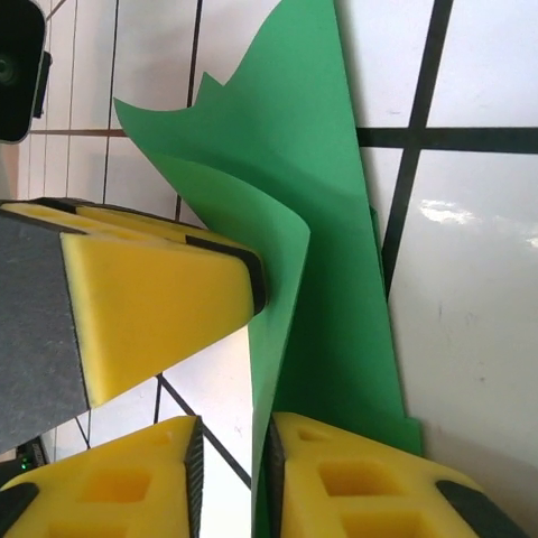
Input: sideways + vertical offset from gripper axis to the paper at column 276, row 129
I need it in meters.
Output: right: 0.011 meters and up: 0.054 meters
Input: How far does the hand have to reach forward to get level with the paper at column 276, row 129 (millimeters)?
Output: roughly 53 millimeters
